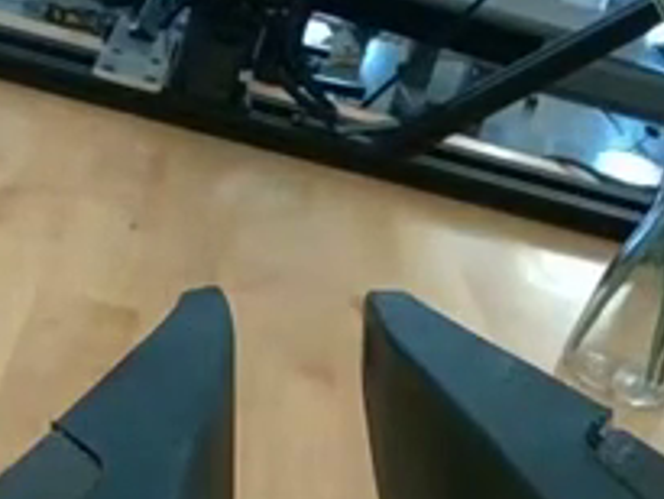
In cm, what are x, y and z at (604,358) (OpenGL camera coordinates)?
(13.3, -5.3, -55.0)

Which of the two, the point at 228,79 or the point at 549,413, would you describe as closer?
the point at 549,413

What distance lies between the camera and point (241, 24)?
73.2cm

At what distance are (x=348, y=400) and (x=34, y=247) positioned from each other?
17.2 cm

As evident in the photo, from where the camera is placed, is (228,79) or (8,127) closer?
(8,127)

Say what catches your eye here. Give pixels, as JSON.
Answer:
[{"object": "clear glass vase", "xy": [652, 283]}]

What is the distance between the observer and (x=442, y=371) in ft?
0.29

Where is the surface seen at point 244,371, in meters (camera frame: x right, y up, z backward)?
(-0.040, -0.053, -0.470)

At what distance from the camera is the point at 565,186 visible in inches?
32.45

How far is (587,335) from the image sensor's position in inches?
21.72

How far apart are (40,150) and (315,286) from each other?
19.2 centimetres

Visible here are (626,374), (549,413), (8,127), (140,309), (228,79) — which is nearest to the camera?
(549,413)

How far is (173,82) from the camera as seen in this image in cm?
74.6

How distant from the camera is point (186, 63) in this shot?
2.425ft

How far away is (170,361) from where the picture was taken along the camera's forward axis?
3.47 inches

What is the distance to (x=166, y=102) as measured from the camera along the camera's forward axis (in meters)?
0.74

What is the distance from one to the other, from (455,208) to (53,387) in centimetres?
40.7

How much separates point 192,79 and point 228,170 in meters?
0.09
